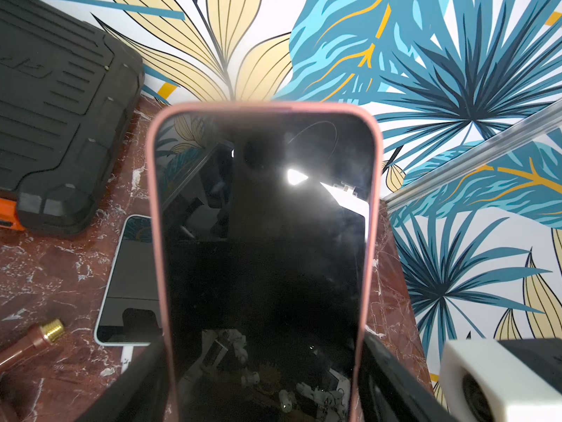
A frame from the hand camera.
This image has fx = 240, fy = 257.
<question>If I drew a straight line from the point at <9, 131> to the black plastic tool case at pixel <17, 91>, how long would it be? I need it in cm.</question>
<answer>It comes to 5.1 centimeters.</answer>
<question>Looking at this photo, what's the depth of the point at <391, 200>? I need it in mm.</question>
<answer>Somewhere near 768 millimeters.</answer>
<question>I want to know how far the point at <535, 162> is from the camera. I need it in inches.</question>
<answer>About 21.3 inches.</answer>
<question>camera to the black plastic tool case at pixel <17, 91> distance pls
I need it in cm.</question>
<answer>I'd say 23.0 centimeters.</answer>
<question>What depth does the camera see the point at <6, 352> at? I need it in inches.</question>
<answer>Roughly 7.7 inches from the viewpoint.</answer>
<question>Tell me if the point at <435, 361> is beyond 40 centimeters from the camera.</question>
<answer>Yes</answer>
